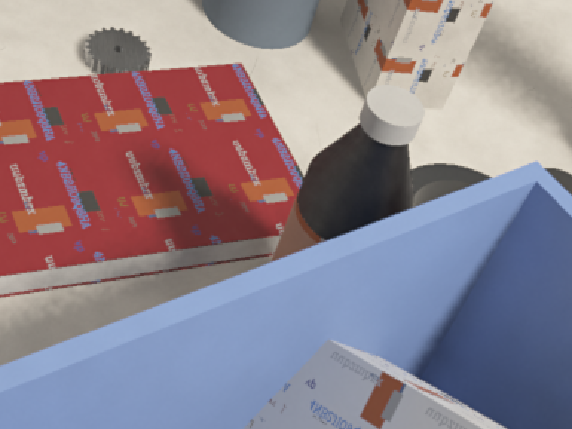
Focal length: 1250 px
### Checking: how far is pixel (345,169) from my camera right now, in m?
approximately 0.635 m

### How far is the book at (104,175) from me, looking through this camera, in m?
approximately 0.774 m

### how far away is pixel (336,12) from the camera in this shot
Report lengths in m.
approximately 0.990 m

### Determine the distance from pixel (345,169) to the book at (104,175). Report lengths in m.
approximately 0.199 m

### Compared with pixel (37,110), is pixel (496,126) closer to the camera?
no

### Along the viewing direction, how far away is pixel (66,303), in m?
approximately 0.724 m

